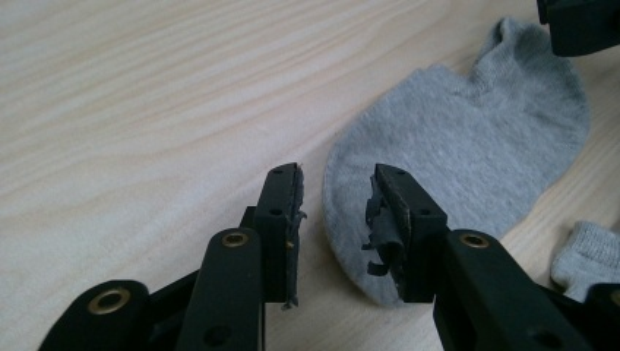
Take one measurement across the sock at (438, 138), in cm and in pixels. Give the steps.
Real span: about 7.3 cm
Edges: (401, 82), (502, 234)
Apparent span = sqrt((502 - 401)^2 + (234 - 82)^2) = 182 px
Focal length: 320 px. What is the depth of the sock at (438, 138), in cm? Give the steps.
Distance = focal length * real span / apparent span = 320 * 7.3 / 182 = 12.8 cm
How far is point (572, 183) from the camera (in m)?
0.146
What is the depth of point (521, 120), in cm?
15.0
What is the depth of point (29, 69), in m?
0.138
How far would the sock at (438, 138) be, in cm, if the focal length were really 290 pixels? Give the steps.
Distance = focal length * real span / apparent span = 290 * 7.3 / 182 = 11.6 cm
